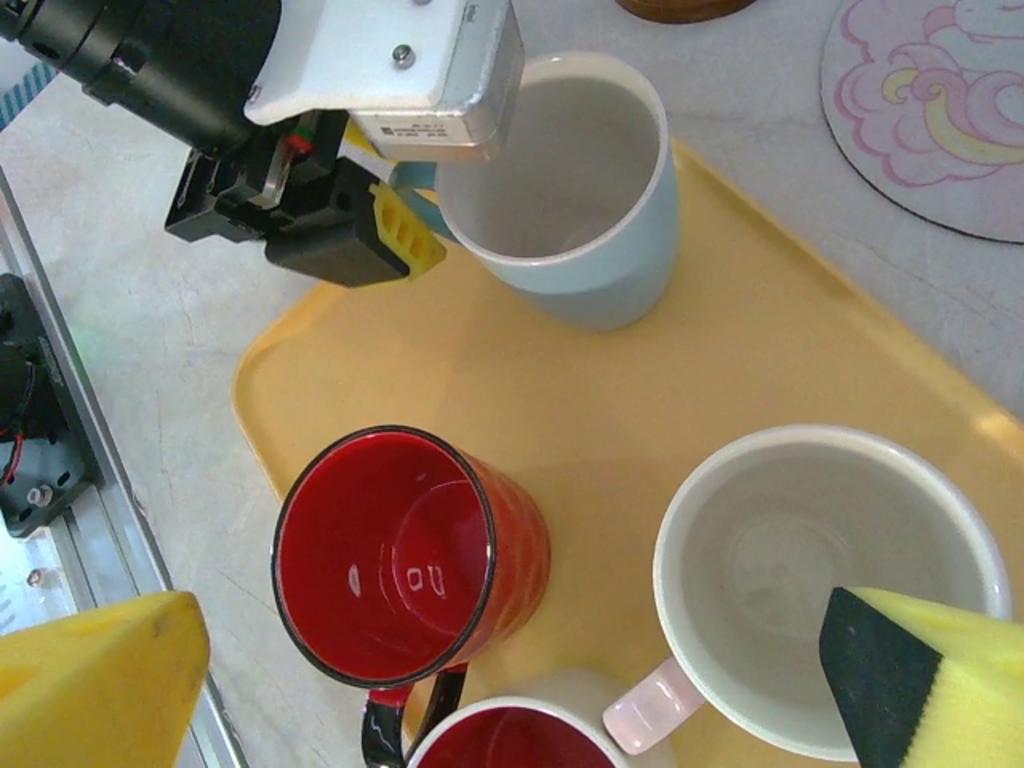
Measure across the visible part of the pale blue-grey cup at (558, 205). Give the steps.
Actual size ~ 7.7 cm
Edge pixels: (489, 270), (663, 107)
Size in the image = sqrt((663 - 489)**2 + (270 - 107)**2) = 238 px
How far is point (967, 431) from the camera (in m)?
0.240
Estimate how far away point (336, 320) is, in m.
0.356
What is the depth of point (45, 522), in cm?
39.1
